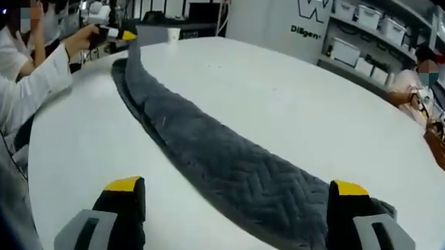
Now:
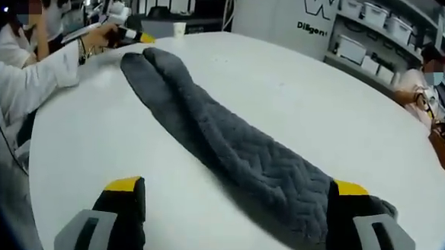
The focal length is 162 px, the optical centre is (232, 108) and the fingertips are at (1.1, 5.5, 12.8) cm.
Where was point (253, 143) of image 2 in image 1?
[249, 160]
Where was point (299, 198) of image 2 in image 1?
[301, 214]
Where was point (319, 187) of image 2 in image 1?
[319, 197]
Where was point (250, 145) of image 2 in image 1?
[246, 163]
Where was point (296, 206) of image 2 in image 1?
[298, 223]
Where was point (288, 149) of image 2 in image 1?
[286, 162]
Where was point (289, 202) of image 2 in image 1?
[291, 220]
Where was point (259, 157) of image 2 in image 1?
[257, 174]
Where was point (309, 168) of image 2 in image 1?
[308, 179]
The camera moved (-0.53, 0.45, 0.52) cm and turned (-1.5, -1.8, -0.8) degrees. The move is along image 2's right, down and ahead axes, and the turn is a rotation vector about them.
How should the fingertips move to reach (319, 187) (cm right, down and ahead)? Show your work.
In image 1: (319, 197)
Lens distortion: too large to triangulate
Depth by eye ≈ 15.2 cm
Right of the camera ≈ 10.1 cm
Down from the camera ≈ 9.1 cm
Offset = (right, down, depth) - fingertips = (10.1, 9.1, 15.2) - (1.1, 5.5, 12.8) = (9.0, 3.6, 2.4) cm
Between the fingers? no
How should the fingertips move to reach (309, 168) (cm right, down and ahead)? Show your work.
In image 1: (308, 179)
Lens distortion: too large to triangulate
Depth by eye ≈ 17.6 cm
Right of the camera ≈ 9.6 cm
Down from the camera ≈ 7.4 cm
Offset = (right, down, depth) - fingertips = (9.6, 7.4, 17.6) - (1.1, 5.5, 12.8) = (8.5, 1.9, 4.8) cm
Between the fingers? no
